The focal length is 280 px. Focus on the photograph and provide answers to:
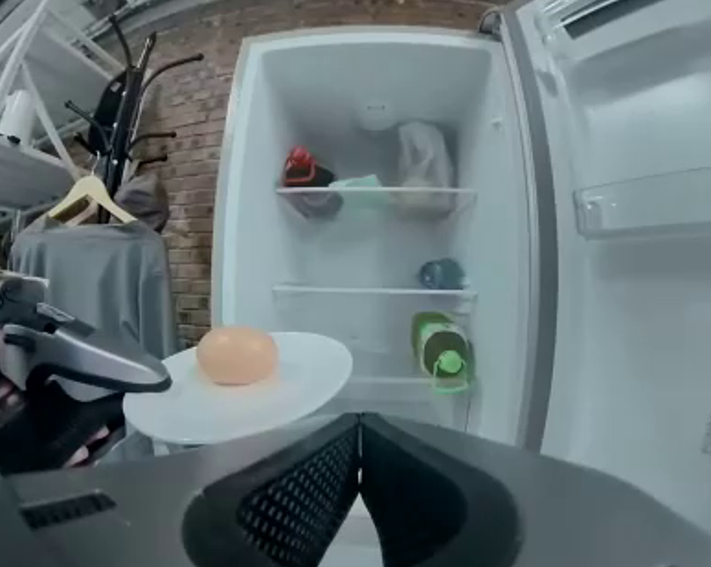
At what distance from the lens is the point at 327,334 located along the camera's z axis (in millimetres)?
807

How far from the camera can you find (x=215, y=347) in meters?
0.17

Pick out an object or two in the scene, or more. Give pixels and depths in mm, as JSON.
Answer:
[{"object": "plate", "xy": [296, 371], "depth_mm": 188}]

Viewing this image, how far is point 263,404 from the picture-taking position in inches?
5.77

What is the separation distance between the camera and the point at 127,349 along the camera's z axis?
14.8 cm

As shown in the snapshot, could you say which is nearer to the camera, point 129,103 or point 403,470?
point 403,470

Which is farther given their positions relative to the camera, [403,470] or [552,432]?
[552,432]

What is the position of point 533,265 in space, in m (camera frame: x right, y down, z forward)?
(0.231, -0.024, 0.323)

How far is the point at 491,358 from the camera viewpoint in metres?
0.45

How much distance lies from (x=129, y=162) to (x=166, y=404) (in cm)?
77.1

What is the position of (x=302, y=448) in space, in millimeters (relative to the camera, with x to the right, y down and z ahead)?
(-16, 50, 76)

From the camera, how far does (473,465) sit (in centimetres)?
6.4

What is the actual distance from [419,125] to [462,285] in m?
0.38

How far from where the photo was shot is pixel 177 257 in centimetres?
99.3

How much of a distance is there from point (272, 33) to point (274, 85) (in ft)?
0.32

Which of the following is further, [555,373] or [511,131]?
[511,131]

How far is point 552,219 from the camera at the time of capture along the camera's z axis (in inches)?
11.25

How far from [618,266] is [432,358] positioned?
13.36 inches
